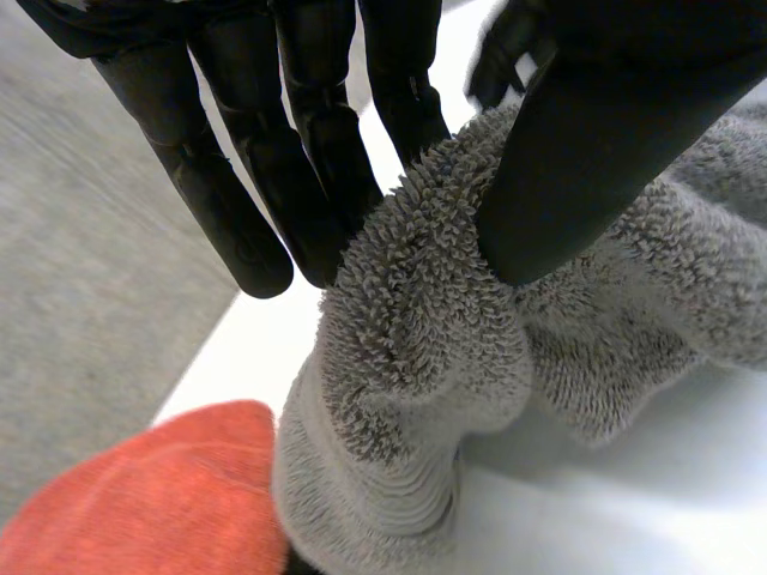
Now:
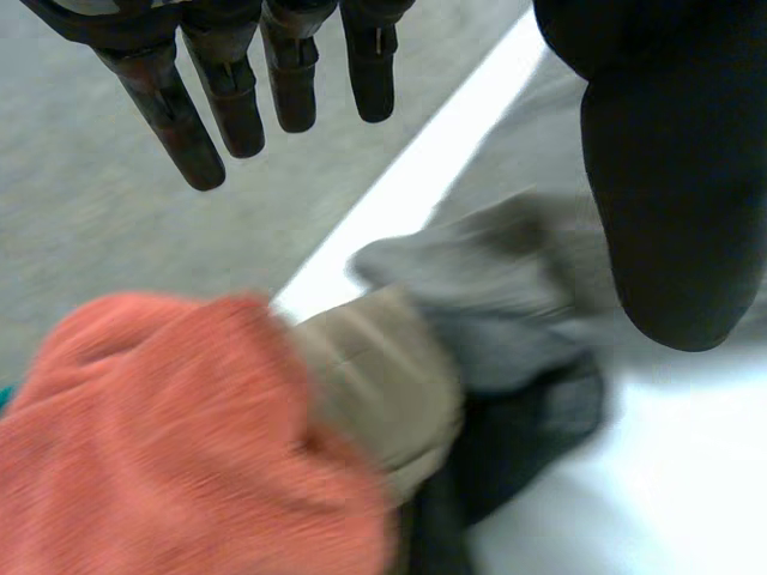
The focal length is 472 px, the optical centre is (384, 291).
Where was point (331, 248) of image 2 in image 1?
[184, 391]
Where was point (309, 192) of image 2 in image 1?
[156, 341]
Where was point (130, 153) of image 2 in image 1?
out of view
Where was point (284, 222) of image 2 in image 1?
[134, 374]
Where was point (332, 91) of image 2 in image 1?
[166, 246]
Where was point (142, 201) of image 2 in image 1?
out of view
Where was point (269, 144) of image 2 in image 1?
[107, 308]
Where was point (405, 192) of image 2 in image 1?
[245, 333]
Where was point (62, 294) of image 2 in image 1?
out of view
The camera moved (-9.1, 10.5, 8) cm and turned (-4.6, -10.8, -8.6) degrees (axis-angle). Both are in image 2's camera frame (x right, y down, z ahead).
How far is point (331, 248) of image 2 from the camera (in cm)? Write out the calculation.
Match in image 1: (184, 391)
Lens distortion: small
Without the rotation = (184, 391) rotated by (4.6, 10.8, 8.6) degrees = (275, 325)
Shift in y = 325 - 248 = 77 px
Pixels from centre = 325 - 291 = 34 px
Depth = (focal length * move down - pixels from centre * move ahead) / shift = (472 * 10.5 - 34 * 8) / 77 = (4956 - 272) / 77 = 4684 / 77 = 60.8 cm
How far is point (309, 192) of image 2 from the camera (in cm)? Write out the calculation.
Match in image 1: (156, 341)
Lens distortion: small
Without the rotation = (156, 341) rotated by (4.6, 10.8, 8.6) degrees = (256, 275)
Shift in y = 275 - 192 = 83 px
Pixels from centre = 275 - 291 = -16 px
Depth = (focal length * move down - pixels from centre * move ahead) / shift = (472 * 10.5 - (-16) * 8) / 83 = (4956 - (-128)) / 83 = 5084 / 83 = 61.3 cm
